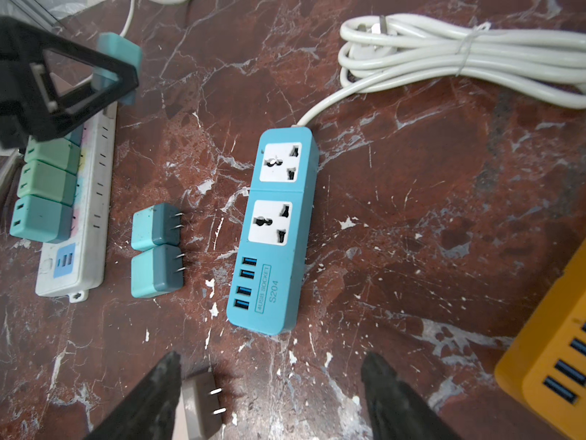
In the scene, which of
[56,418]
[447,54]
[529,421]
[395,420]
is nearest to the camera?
[395,420]

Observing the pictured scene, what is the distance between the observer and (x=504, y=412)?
160 millimetres

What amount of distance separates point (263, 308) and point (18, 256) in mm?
436

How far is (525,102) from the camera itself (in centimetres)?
20.1

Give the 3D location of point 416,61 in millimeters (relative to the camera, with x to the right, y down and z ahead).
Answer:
(95, -115, 204)

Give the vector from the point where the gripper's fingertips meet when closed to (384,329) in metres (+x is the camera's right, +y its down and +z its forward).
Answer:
(0.074, 0.023, 0.093)

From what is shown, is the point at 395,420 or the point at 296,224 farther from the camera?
the point at 296,224

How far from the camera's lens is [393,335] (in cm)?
18.5

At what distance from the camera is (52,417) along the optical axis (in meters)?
0.250

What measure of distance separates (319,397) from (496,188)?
190mm

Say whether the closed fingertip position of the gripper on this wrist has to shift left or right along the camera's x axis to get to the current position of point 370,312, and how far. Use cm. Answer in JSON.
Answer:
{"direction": "right", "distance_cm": 6.6}

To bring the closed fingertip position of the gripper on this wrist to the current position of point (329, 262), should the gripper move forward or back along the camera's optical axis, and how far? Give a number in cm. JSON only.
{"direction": "forward", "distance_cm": 11.6}

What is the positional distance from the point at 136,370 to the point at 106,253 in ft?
0.458

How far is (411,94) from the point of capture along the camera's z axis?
0.748ft

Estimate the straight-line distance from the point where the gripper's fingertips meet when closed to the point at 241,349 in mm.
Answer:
134

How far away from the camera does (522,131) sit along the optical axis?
0.197 meters

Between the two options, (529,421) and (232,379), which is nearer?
(529,421)

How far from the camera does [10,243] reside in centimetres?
35.9

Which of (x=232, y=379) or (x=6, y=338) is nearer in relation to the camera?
(x=232, y=379)

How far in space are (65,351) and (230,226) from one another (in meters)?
0.252

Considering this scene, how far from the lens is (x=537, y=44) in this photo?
18.5 cm

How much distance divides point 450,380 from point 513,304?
6.0 centimetres

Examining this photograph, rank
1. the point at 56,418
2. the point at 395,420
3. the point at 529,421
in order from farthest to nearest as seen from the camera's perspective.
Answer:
the point at 56,418 > the point at 529,421 > the point at 395,420

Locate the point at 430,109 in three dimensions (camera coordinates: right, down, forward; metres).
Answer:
(0.113, -0.086, 0.220)

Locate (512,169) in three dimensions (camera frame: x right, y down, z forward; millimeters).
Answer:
(154, -33, 192)

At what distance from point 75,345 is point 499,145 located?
0.454 meters

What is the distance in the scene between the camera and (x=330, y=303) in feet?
0.661
